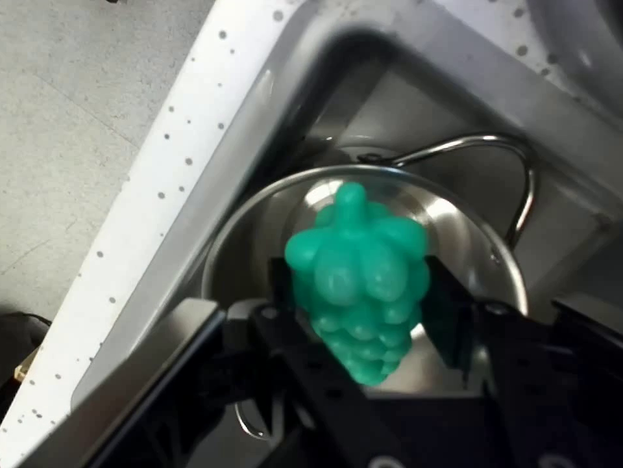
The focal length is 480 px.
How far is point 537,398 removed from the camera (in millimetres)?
83

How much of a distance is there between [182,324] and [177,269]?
9.8 centimetres

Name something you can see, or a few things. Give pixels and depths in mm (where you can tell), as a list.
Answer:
- silver pot [474, 250]
- plush toy [361, 280]: 142 mm

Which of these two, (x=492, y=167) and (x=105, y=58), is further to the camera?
(x=105, y=58)

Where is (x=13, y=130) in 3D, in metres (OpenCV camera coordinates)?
(-0.547, -0.189, 0.836)

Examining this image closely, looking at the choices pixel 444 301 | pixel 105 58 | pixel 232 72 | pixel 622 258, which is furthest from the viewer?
pixel 105 58

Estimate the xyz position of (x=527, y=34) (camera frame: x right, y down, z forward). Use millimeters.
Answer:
(69, -64, 159)

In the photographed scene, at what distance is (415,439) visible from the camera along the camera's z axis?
83 mm

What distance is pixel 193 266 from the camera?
201 mm

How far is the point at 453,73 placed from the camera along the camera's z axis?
0.499 ft

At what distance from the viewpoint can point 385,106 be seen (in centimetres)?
19.5

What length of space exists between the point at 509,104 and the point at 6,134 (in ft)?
3.08

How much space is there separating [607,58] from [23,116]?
0.92 metres

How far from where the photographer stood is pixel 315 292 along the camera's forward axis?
148 millimetres

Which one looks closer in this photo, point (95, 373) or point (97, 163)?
point (95, 373)

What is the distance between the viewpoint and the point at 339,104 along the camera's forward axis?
193mm

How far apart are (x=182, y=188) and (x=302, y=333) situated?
10.8 cm

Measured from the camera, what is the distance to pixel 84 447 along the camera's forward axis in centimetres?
7.4
